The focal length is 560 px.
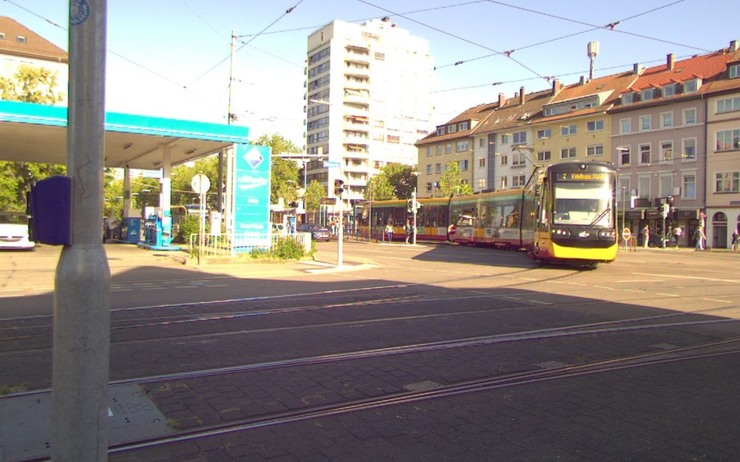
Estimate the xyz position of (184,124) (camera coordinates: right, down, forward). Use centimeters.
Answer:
(-752, -415, 2232)

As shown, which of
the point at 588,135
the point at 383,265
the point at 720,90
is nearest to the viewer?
the point at 383,265

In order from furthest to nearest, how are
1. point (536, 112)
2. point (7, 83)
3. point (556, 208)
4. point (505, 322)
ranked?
point (536, 112) → point (7, 83) → point (556, 208) → point (505, 322)

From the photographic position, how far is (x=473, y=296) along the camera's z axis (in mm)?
10578

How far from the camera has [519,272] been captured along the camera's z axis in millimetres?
15687

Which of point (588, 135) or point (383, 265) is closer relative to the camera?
point (383, 265)

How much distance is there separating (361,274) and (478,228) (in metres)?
22.0

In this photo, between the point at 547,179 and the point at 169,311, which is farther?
the point at 547,179

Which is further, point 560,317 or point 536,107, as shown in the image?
point 536,107

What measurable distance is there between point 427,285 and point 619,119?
60170 millimetres

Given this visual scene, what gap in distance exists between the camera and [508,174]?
253 ft

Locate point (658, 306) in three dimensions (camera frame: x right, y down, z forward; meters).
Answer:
(4.74, 1.20, 9.73)

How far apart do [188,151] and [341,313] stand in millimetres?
23729

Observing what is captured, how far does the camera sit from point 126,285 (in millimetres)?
11560

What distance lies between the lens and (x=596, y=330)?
24.5 feet

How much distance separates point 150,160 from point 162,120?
12816mm

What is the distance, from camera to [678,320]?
8.50m

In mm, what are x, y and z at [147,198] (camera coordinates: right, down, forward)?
(-10907, -1539, 26810)

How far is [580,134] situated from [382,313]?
65885 mm

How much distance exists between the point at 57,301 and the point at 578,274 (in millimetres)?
12452

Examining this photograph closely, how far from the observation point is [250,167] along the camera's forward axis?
64.2 ft

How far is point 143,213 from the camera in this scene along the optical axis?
2657 centimetres

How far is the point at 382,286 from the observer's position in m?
11.6
